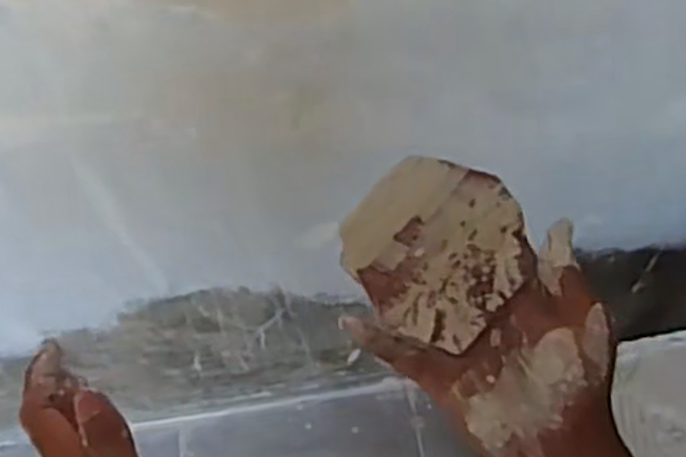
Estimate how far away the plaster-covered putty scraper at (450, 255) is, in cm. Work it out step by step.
Edge pixels: (501, 180), (378, 324)
Real size ≈ 10.6 cm
Apparent size = √((501 − 378)² + (324 − 180)²) = 189 px
Focal length ≈ 910 px
Depth = focal length × real size ÷ apparent size = 910 × 10.6 ÷ 189 = 51.0 cm
